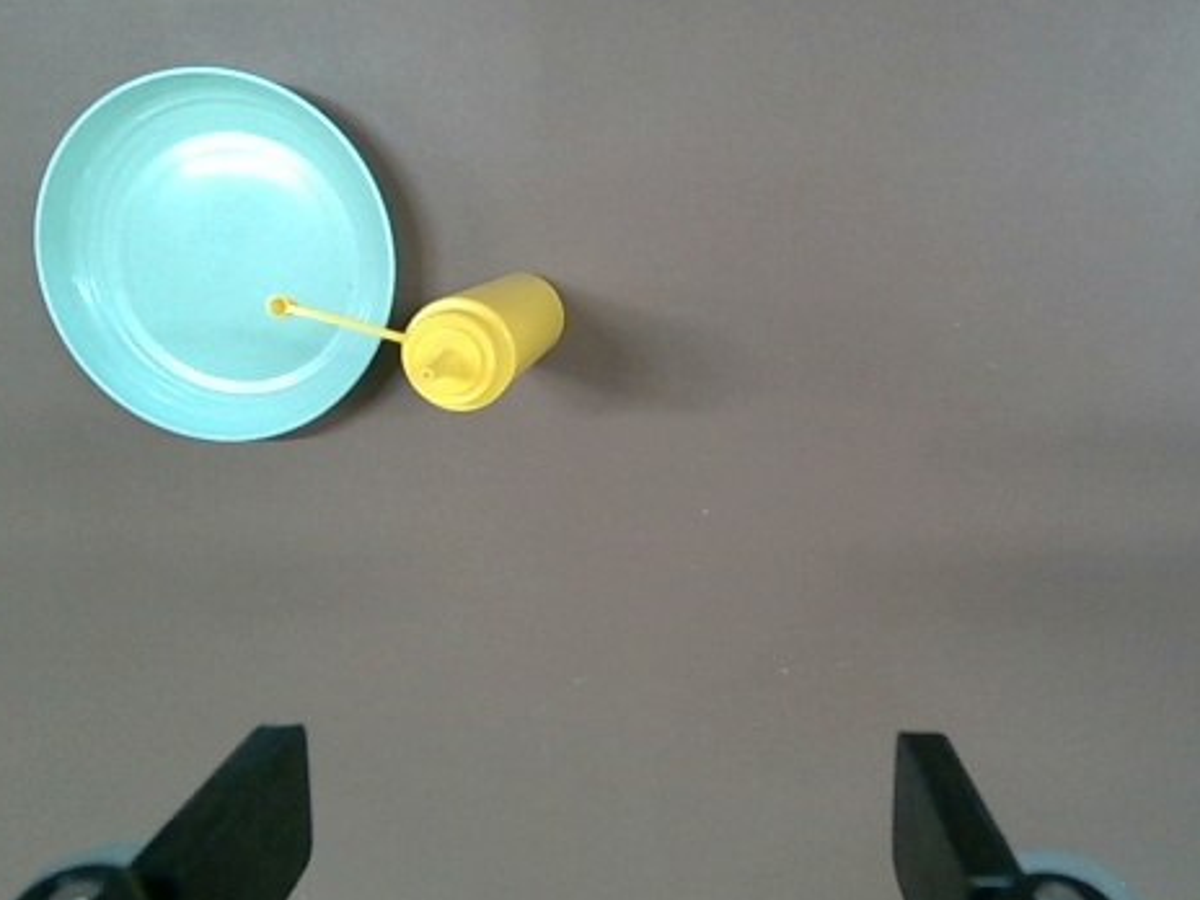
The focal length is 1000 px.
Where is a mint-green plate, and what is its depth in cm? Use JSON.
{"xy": [200, 192], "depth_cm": 54.4}
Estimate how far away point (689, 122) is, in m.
0.53
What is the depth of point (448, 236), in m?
0.55
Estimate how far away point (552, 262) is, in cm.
54.5
